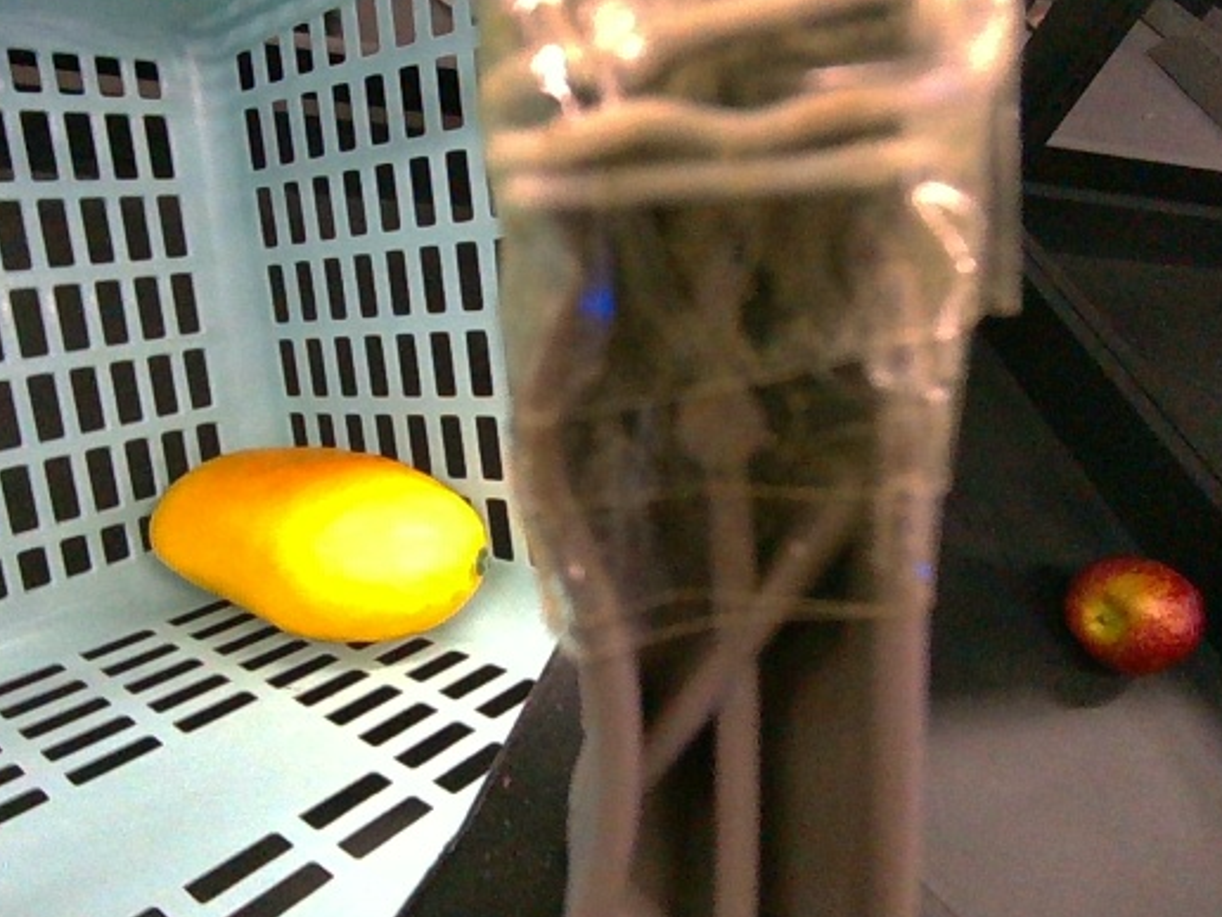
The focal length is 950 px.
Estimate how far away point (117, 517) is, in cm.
33.2
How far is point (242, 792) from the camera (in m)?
0.25
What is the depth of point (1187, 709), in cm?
67.8
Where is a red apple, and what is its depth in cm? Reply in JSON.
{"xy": [1130, 614], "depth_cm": 66.3}
